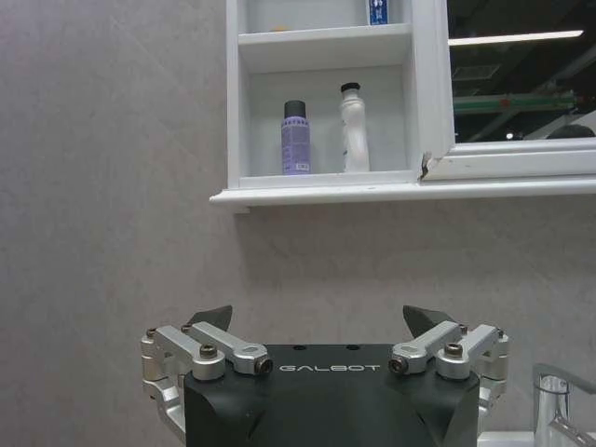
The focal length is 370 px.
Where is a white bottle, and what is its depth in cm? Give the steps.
Location: (357, 162)
Edges: (350, 83), (357, 171)
Apparent span = sqrt((357 - 350)**2 + (171 - 83)**2) = 88 px
Physical span ~ 14.1 cm
Distance = focal length * physical span / apparent span = 370 * 14.1 / 88 = 59.3 cm
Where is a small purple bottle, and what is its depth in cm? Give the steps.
Location: (294, 126)
Edges: (294, 100), (296, 174)
Apparent span = sqrt((296 - 294)**2 + (174 - 100)**2) = 74 px
Physical span ~ 11.6 cm
Distance = focal length * physical span / apparent span = 370 * 11.6 / 74 = 58.0 cm
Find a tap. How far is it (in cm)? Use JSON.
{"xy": [555, 430], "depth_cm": 48.8}
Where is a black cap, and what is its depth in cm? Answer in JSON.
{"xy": [294, 107], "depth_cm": 56.0}
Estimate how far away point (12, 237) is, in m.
0.67
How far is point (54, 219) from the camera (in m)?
0.67
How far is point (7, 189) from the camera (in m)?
0.68
